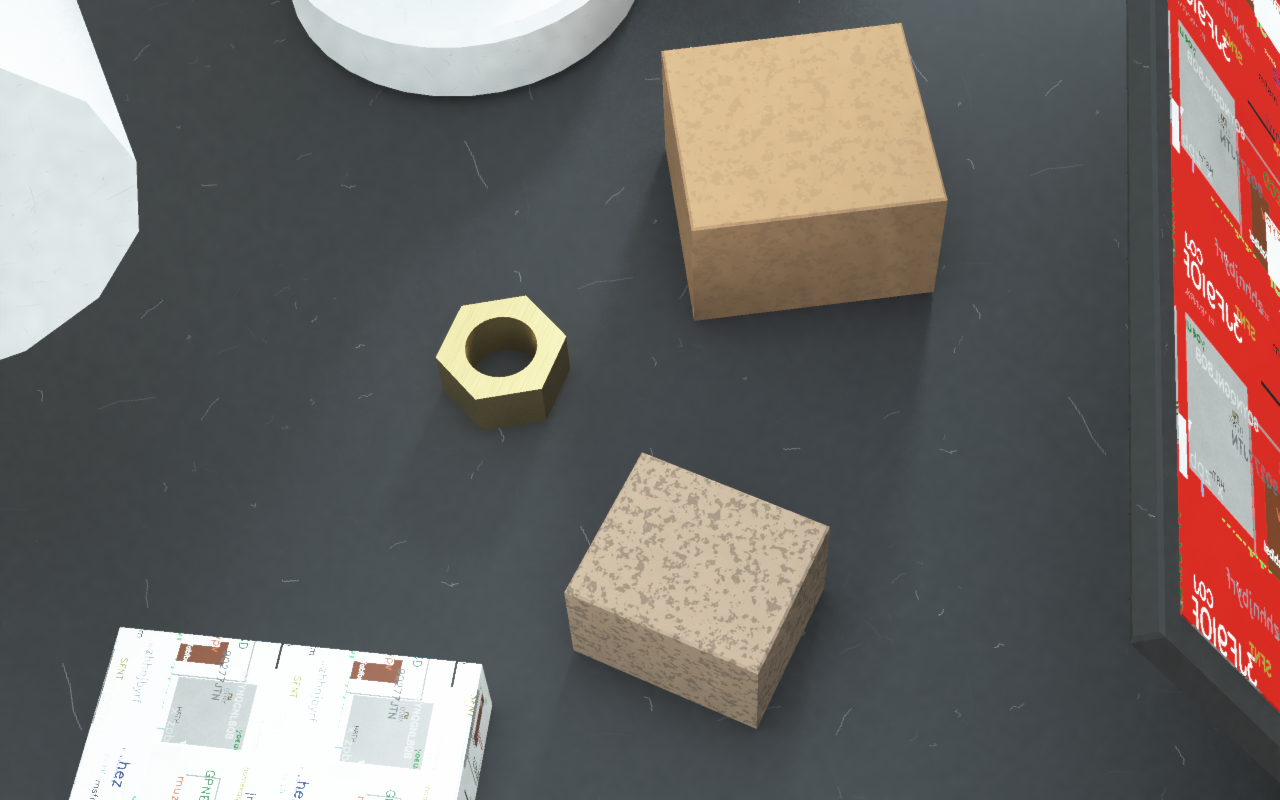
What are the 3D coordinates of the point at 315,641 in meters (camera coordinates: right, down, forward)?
(-0.104, 0.077, 0.624)

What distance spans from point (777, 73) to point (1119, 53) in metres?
0.153

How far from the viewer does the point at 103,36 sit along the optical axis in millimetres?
767

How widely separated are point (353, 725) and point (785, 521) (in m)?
0.143

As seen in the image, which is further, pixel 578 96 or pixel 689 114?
pixel 578 96

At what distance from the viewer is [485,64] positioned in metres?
0.725

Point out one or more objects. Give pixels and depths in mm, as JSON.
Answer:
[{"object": "nut", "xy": [493, 336], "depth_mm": 672}]

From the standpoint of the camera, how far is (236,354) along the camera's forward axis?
684 mm

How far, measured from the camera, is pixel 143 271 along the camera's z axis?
0.705m

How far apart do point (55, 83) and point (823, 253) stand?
30.0 centimetres

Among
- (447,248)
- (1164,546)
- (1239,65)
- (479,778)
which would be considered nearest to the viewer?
(1164,546)

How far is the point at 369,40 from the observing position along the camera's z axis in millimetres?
722

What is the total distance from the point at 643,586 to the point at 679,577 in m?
0.011

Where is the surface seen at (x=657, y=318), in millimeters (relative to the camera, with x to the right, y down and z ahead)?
(6, -29, 685)

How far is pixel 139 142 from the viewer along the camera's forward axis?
738mm

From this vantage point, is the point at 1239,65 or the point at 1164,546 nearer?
the point at 1164,546

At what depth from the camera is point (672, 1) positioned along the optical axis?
2.511 feet

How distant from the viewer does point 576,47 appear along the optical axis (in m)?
0.739
